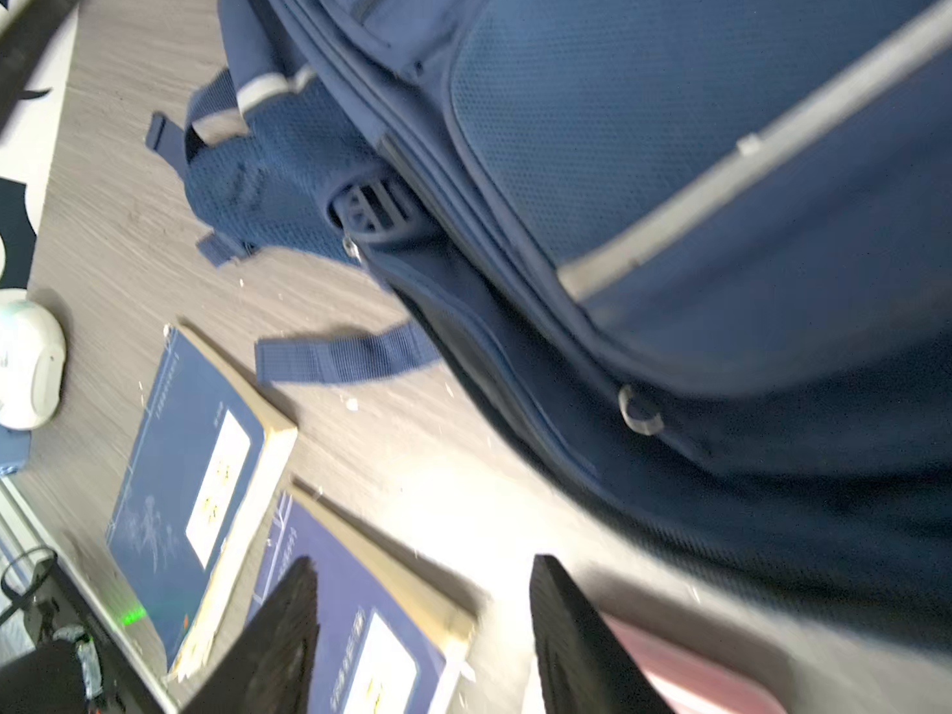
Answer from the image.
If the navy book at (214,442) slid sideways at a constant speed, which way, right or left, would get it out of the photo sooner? Left
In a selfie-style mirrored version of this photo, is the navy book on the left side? No
